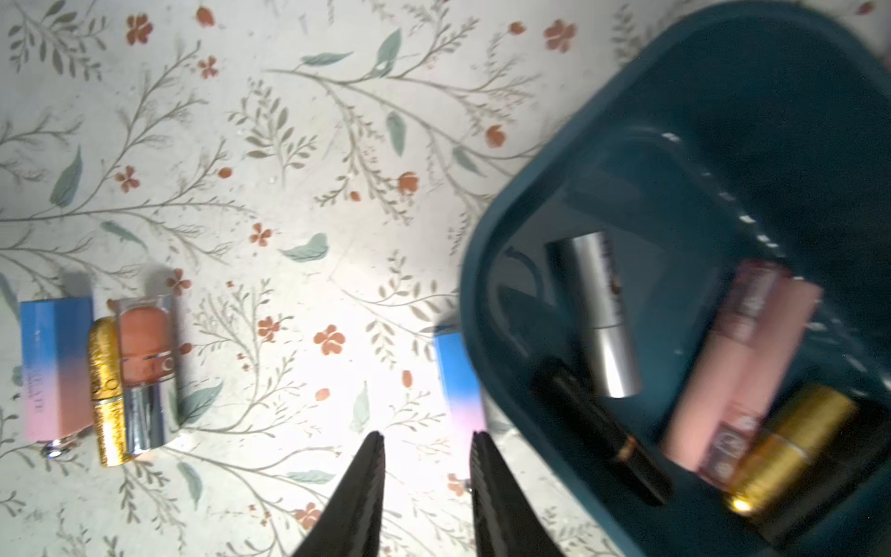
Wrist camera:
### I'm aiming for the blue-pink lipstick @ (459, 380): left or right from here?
Hmm, right.

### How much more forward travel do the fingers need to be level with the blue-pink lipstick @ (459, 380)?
5.4 cm forward.

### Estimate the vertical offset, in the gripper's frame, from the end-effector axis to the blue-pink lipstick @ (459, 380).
Shift 2.6 cm down.

